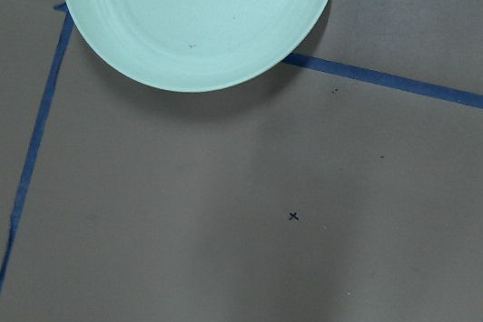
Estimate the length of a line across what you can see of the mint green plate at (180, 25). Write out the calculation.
Actual span ≈ 18.9 cm
Edges: (77, 26), (311, 26)
Span in the image = 311 - 77 = 234 px
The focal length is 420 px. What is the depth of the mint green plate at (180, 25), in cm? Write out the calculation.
Distance from the camera = focal length · actual span / span in the image = 420 · 18.9 / 234 = 33.9 cm
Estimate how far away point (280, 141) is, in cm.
34.8
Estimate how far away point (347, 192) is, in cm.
34.0
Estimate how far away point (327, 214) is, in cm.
34.1
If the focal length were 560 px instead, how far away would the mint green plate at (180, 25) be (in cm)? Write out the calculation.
Distance from the camera = focal length · actual span / span in the image = 560 · 18.9 / 234 = 45.2 cm
